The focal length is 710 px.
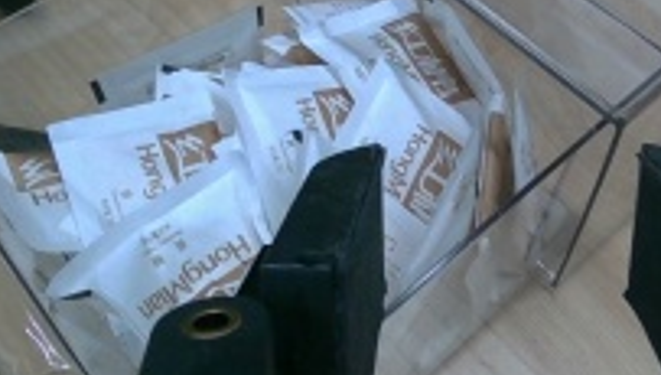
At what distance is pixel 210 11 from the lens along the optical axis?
0.276m

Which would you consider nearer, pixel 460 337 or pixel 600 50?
pixel 600 50

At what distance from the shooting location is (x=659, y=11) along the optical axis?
325 millimetres

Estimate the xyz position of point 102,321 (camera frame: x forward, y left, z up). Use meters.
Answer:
(0.204, 0.060, -0.036)

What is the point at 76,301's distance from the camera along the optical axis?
0.647 feet

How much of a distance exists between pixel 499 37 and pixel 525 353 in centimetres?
12.2

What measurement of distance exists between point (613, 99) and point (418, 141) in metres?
0.068

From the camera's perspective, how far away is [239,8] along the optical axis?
0.276 metres

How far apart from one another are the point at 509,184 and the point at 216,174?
8.9cm

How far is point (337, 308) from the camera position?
0.075 metres

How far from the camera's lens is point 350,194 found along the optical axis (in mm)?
89

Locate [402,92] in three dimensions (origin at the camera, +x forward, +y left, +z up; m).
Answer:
(0.239, -0.025, 0.032)

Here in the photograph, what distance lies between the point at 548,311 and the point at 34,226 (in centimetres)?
17.4

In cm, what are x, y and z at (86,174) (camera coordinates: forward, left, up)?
(23.0, 7.3, 0.4)

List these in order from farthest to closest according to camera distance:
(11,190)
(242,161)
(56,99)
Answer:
(56,99), (11,190), (242,161)

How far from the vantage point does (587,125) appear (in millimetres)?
184

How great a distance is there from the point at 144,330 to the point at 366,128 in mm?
89

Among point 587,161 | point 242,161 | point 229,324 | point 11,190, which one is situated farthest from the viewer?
point 11,190

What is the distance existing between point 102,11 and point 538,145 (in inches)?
6.09

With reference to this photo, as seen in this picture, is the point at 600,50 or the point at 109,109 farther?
the point at 109,109

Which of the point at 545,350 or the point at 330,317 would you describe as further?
the point at 545,350

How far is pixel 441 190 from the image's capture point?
0.232 metres

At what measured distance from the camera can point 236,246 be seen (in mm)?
211
